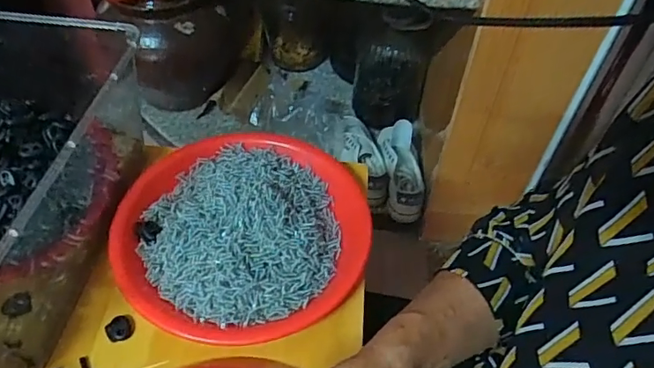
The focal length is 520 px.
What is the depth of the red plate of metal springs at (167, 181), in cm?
47.4
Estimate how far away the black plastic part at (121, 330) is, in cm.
42.4
